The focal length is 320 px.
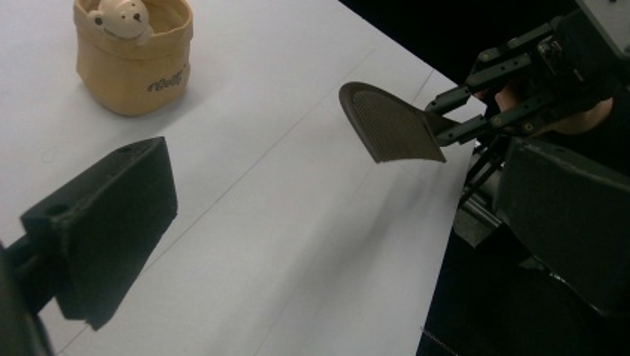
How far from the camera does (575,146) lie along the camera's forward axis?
307 mm

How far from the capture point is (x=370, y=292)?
10.64 inches

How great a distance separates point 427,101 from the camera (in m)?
0.468

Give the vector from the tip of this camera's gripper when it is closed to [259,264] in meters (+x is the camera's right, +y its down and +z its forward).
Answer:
(-0.047, 0.071, 0.139)

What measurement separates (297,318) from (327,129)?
7.83 inches

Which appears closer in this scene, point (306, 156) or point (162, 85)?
point (162, 85)

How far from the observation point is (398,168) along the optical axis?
1.207ft

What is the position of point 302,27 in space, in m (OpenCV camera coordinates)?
(-0.018, -0.210, 0.447)

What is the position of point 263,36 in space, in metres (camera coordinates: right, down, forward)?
(-0.064, -0.178, 0.403)

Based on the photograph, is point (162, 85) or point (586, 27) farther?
point (162, 85)

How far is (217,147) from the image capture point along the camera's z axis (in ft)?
0.949

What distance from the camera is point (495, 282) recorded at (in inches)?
13.71

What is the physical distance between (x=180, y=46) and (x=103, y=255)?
0.767 feet

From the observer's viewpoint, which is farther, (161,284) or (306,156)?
(306,156)

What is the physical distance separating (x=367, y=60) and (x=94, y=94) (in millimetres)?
344

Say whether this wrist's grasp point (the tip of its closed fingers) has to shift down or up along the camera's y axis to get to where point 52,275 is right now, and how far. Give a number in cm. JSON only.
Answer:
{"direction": "down", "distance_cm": 2.1}

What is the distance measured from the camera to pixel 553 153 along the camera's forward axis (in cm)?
7.4

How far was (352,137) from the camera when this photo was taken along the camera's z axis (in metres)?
0.366

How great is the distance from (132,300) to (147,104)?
6.05 inches

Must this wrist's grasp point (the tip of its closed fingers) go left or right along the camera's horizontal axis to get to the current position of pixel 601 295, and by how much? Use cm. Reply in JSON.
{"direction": "right", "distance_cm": 5.0}

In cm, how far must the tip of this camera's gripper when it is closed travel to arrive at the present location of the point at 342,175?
22.2

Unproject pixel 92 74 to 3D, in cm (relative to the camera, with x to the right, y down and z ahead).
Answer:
(-16.9, -7.9, 24.4)

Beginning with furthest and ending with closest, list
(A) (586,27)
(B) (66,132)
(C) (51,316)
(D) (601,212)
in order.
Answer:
(B) (66,132) → (A) (586,27) → (C) (51,316) → (D) (601,212)

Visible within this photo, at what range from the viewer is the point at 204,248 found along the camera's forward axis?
0.780ft

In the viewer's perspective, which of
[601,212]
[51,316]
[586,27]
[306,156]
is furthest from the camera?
[306,156]

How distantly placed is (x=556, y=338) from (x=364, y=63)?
38.7cm

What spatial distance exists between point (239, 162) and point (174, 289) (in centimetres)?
11.9
